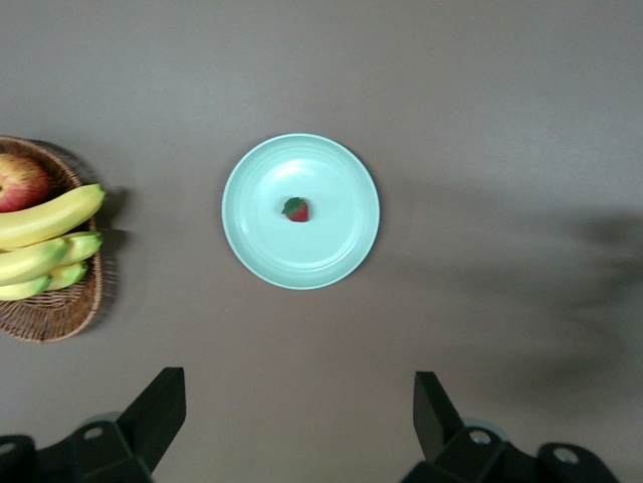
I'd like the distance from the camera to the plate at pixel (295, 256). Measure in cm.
52.2 centimeters
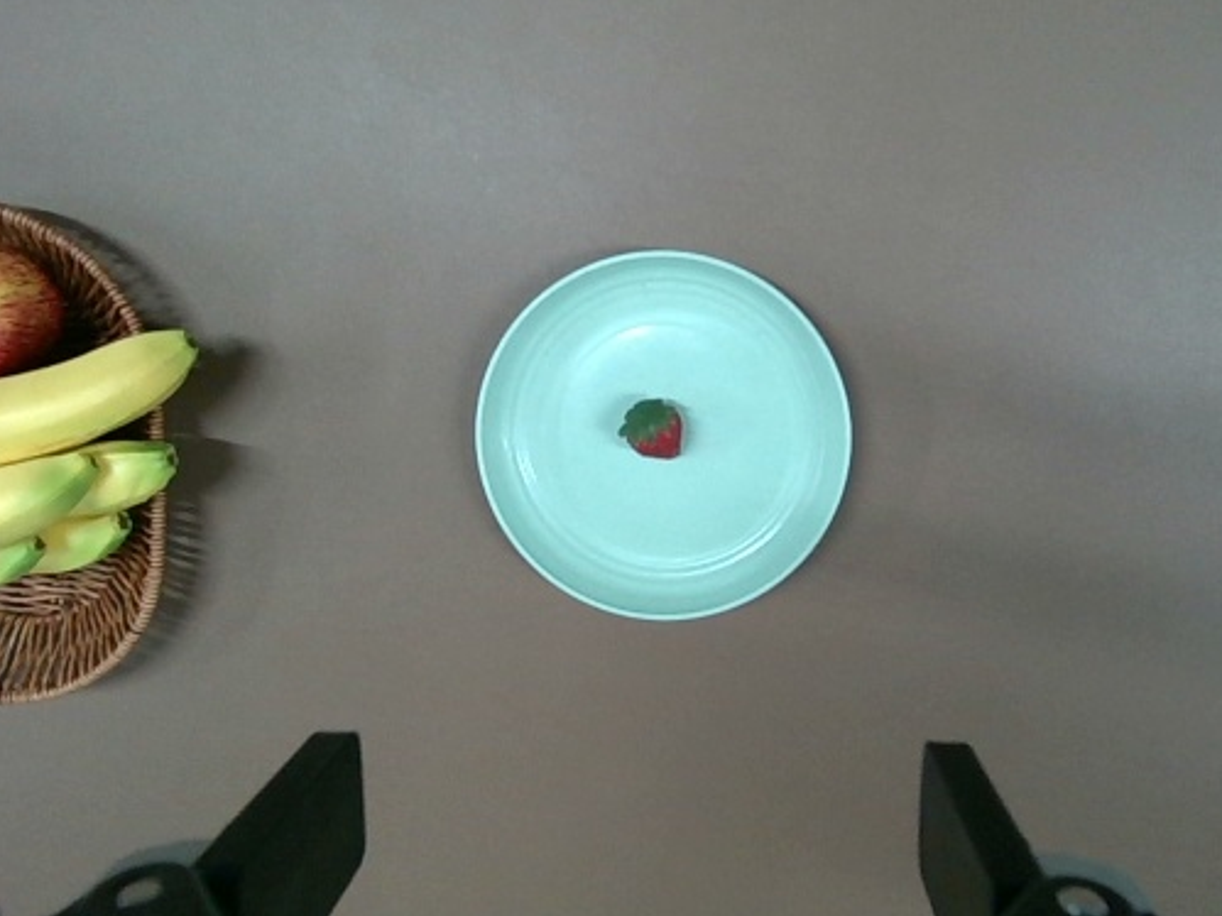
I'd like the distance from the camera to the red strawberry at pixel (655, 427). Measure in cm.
49.4 centimeters
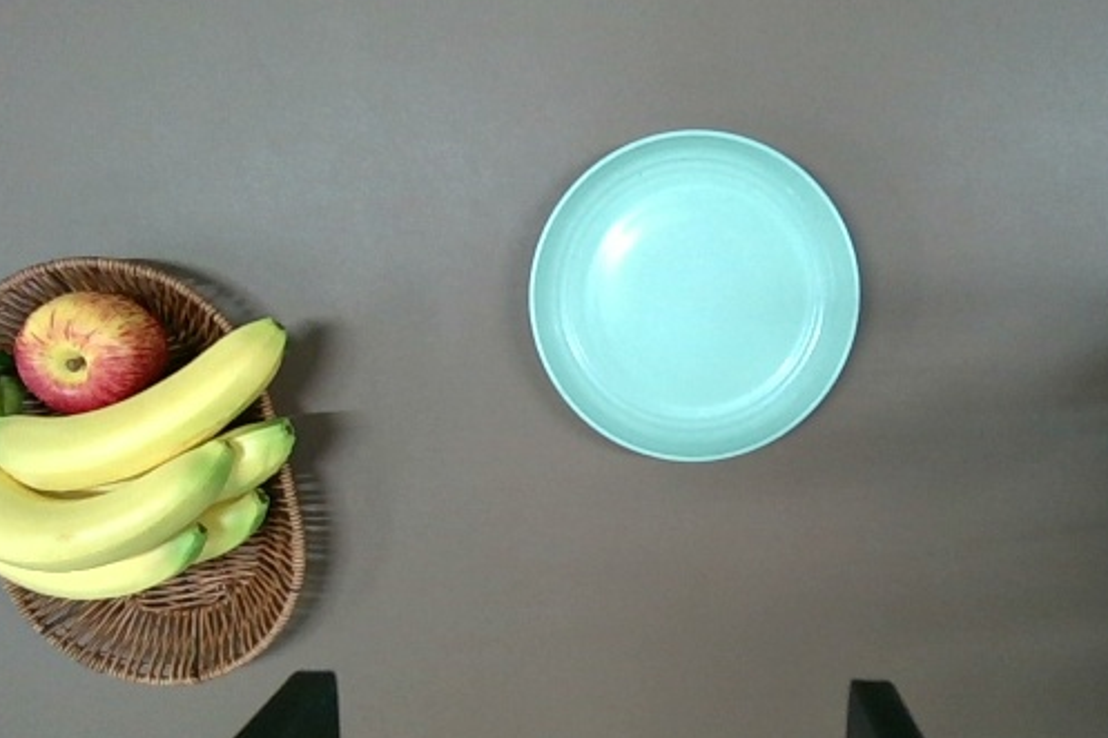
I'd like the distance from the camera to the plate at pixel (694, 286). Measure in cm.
53.6 centimeters
